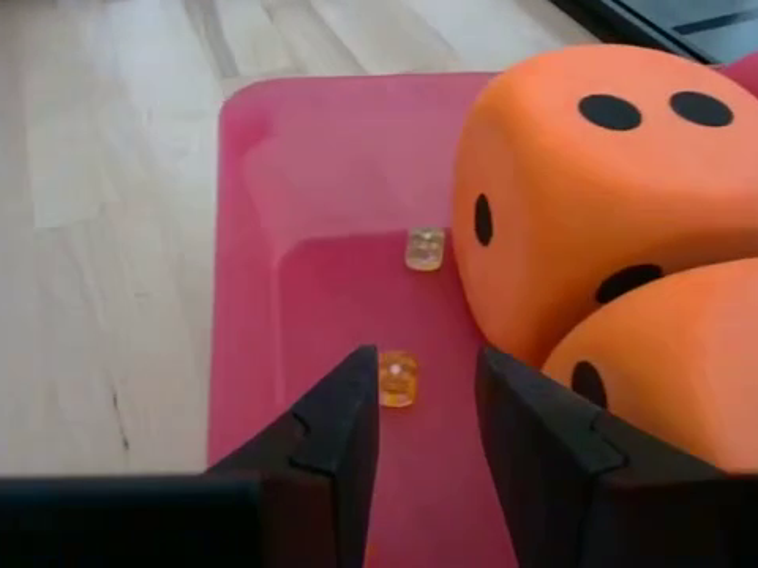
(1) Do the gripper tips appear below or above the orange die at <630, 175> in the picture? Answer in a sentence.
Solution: The gripper tips appear below the orange die at <630, 175> in the picture.
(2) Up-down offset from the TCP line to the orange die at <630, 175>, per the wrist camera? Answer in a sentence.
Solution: Nudge it 1.5 in up.
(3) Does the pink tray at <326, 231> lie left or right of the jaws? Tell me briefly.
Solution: The pink tray? left.
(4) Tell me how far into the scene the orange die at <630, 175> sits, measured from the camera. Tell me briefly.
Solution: Roughly 4.7 in.
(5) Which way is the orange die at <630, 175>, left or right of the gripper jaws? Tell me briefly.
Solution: Right, judging by the image.
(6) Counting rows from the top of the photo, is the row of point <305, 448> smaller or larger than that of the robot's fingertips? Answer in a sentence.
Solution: The row number is larger for point <305, 448>.
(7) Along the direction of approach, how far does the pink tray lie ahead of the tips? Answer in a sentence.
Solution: I'd say 4.4 in.
